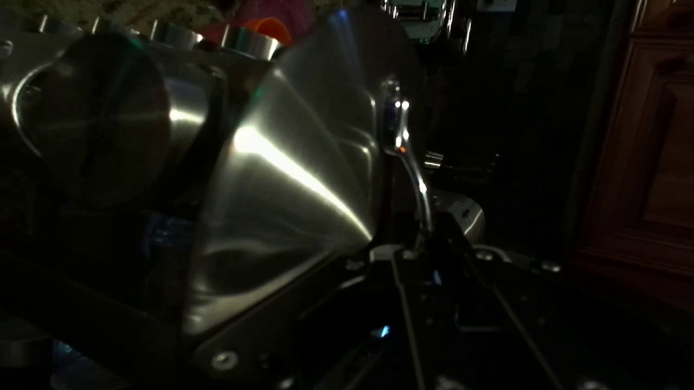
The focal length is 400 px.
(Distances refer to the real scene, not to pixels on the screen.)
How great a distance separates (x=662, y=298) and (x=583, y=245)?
6.86 inches

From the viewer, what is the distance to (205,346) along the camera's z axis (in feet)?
0.286

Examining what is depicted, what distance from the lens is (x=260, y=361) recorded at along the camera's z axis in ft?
0.278

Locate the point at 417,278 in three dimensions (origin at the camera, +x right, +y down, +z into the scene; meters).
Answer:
(0.019, 0.024, 0.115)

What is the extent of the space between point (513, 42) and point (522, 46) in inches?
1.17

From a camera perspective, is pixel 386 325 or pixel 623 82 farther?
pixel 623 82

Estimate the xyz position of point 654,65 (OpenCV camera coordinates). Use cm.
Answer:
(57.5, -24.8, 75.1)

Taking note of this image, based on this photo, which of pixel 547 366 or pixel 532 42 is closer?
pixel 547 366

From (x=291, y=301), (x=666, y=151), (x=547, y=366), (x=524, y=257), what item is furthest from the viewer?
(x=524, y=257)

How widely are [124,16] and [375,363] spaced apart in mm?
438

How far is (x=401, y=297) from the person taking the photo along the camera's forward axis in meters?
0.099

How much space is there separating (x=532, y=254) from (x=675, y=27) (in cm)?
52.1

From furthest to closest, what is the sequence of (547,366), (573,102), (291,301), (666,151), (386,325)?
(573,102)
(666,151)
(386,325)
(291,301)
(547,366)

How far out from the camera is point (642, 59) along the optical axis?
29.76 inches

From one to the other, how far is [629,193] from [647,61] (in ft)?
0.837

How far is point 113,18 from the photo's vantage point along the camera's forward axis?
385 mm

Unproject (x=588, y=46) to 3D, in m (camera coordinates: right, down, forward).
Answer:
(0.659, -0.415, 1.099)

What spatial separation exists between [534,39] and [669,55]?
1.506 ft

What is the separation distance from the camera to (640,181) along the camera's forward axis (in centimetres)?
79.5

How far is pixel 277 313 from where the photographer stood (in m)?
0.098

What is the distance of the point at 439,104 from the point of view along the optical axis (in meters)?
1.300

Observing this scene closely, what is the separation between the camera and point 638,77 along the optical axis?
0.762m
